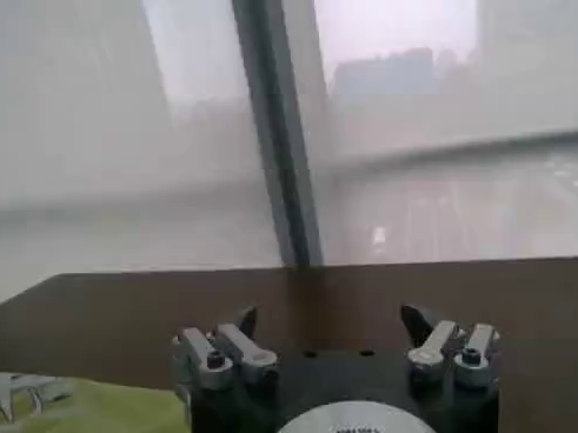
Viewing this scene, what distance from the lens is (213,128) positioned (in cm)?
83.2

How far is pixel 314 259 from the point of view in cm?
85.6

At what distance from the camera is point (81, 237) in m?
1.008

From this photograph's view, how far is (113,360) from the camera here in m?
0.528

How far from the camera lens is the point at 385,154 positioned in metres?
0.743

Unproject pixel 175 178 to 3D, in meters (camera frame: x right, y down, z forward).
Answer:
(-0.255, -0.087, 0.889)

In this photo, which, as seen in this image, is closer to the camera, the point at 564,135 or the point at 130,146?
the point at 564,135

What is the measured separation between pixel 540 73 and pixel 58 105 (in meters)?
0.999

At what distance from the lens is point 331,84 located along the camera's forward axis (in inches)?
28.92

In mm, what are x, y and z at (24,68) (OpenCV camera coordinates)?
(-602, -336, 908)

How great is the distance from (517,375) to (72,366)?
54.6cm

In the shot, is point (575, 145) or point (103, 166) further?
point (103, 166)

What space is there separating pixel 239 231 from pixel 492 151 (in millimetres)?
548

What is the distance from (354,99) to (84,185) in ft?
2.233

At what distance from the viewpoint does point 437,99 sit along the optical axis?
68.4cm

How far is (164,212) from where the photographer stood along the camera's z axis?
3.027 ft

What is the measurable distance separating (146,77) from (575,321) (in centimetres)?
86.0

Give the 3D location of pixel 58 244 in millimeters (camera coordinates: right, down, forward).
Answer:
(-604, 73, 1037)

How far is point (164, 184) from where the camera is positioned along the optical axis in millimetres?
902

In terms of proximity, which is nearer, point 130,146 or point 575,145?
point 575,145

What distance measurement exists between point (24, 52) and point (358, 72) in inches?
29.62
